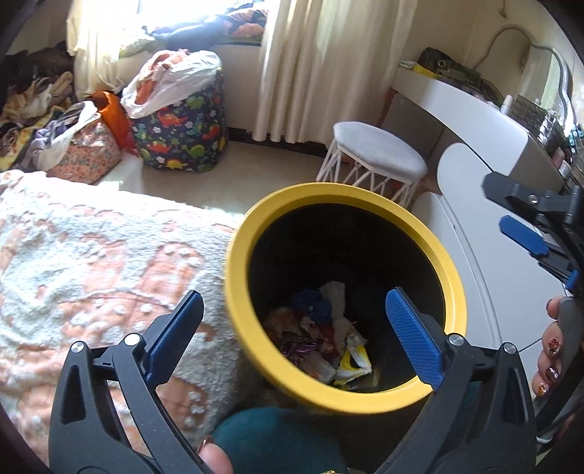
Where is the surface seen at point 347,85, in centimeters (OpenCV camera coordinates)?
(28.6, -75.2, 95.2)

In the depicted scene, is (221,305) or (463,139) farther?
(463,139)

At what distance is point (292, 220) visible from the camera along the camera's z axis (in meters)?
0.28

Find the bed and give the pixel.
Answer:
(91, 263)

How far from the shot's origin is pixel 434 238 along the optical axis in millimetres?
264

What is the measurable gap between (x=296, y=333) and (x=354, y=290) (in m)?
0.13

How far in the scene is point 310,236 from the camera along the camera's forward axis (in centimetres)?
30.9

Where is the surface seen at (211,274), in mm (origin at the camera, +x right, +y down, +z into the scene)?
(-80, 42, 212)

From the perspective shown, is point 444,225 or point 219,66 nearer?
point 444,225

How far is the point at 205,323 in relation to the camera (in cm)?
17.9

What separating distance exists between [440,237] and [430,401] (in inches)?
25.45

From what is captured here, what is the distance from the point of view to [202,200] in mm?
968

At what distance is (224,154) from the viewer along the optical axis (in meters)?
1.23

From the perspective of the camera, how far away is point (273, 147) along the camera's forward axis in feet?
4.43

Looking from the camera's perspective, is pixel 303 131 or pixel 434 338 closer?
pixel 434 338

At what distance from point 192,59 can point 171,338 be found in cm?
110.9

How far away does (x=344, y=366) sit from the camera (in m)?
0.30

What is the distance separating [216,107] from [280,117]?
338 mm
